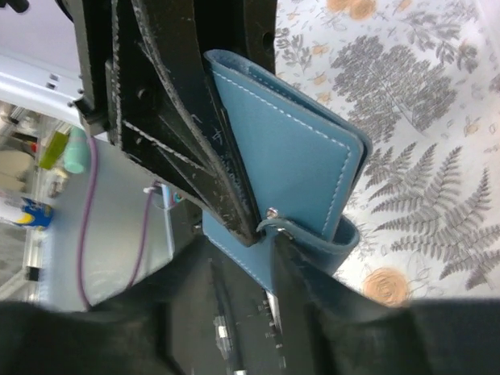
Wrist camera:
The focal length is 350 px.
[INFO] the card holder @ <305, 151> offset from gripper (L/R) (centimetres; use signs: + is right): 2
